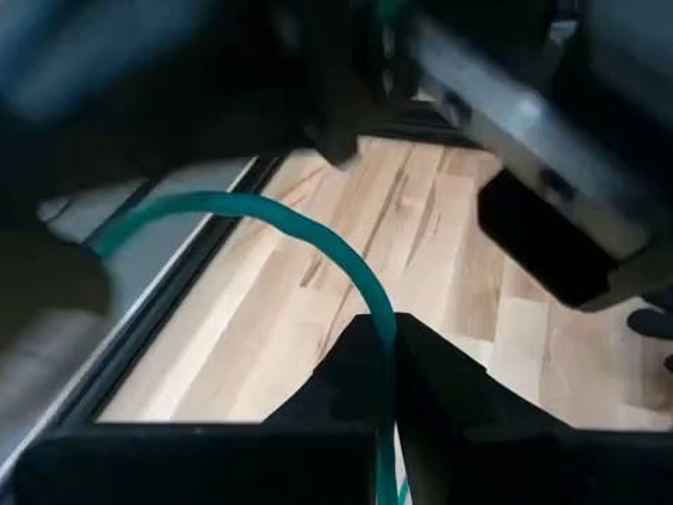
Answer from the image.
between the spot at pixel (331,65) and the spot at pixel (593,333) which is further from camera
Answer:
The spot at pixel (593,333).
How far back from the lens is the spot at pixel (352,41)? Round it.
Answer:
~7 centimeters.
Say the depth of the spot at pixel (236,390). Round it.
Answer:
~35 centimeters.
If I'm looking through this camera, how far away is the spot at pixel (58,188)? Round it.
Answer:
~8 centimeters.
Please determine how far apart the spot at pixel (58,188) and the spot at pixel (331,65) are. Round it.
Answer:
~5 centimeters.
